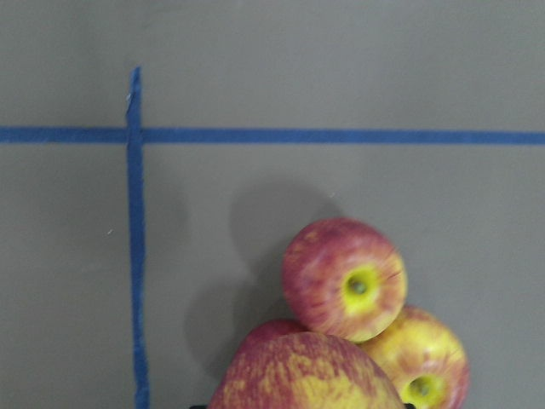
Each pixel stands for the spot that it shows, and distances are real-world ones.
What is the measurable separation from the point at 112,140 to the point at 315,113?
0.125 meters

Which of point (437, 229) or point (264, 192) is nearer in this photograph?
point (264, 192)

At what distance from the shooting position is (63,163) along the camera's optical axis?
9.26 inches

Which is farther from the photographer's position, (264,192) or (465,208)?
(465,208)

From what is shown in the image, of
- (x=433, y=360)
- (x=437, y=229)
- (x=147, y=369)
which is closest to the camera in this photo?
(x=433, y=360)

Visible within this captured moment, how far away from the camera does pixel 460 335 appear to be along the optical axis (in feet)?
0.932

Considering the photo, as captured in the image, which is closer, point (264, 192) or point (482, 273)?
point (264, 192)

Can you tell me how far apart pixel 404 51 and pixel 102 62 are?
0.189 m

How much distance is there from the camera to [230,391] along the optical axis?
0.121 m

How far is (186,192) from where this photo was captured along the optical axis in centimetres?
24.1

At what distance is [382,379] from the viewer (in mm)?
126

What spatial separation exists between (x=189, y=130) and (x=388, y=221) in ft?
0.468

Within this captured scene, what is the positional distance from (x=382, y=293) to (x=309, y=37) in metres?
0.161

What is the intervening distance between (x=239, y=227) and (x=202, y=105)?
7.9 centimetres

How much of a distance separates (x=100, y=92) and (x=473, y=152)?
24.4 centimetres

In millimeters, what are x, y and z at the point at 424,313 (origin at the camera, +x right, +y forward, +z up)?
(94, 244, -66)

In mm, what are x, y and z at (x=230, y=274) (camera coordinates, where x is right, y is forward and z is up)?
(-27, 251, -44)

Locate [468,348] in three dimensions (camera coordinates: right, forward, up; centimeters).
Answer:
(14.2, 28.6, -10.4)

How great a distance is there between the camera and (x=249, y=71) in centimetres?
24.3

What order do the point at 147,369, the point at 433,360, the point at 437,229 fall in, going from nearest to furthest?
1. the point at 433,360
2. the point at 147,369
3. the point at 437,229

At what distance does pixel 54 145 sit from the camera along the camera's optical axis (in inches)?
9.19

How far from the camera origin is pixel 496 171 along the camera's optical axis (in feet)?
0.906

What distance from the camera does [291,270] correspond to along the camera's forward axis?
21.3 centimetres
